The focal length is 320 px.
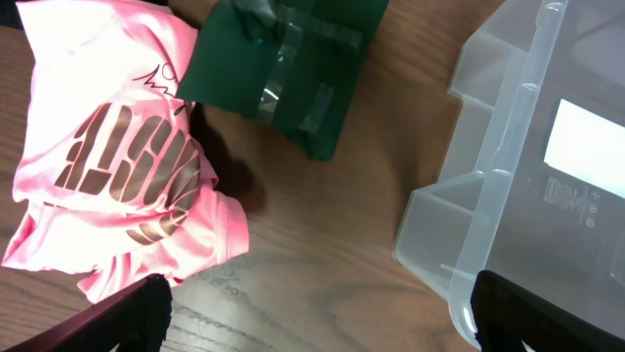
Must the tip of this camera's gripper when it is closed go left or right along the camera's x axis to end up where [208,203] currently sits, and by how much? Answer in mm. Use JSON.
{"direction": "left", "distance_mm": 77}

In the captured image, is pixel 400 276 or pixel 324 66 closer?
pixel 324 66

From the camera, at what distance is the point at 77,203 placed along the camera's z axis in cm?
20.6

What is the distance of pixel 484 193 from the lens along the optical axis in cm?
16.7

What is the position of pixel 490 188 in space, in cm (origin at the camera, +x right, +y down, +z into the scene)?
(9.3, 0.6, 16.7)

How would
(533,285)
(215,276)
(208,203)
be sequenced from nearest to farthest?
(208,203) → (215,276) → (533,285)

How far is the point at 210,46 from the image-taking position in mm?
234

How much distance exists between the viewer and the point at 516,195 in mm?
309

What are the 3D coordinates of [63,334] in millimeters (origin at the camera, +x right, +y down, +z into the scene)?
(-48, 30, 60)

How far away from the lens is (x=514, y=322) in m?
0.08

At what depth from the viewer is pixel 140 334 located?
0.08 metres

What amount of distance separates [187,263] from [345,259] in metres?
0.13

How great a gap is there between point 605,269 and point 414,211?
0.21m

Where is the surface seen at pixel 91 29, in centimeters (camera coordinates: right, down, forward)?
(-15.7, -10.4, 22.0)

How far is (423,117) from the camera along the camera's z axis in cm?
30.2

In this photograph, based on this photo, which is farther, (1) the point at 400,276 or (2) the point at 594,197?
(2) the point at 594,197

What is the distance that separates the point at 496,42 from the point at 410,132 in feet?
0.42

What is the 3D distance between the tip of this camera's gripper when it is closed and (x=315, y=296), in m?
0.19

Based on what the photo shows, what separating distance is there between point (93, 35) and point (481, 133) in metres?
0.34

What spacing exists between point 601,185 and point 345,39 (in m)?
0.30

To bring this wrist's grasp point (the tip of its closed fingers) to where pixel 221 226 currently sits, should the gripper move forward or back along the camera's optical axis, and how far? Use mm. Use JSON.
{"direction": "forward", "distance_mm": 136}

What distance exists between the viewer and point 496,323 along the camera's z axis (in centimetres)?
8.3

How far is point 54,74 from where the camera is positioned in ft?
0.73

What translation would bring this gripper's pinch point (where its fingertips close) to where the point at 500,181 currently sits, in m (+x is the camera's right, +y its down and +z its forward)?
(0.098, -0.032, 0.070)

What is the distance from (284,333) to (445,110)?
9.95 inches

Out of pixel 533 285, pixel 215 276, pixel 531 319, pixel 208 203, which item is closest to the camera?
pixel 531 319
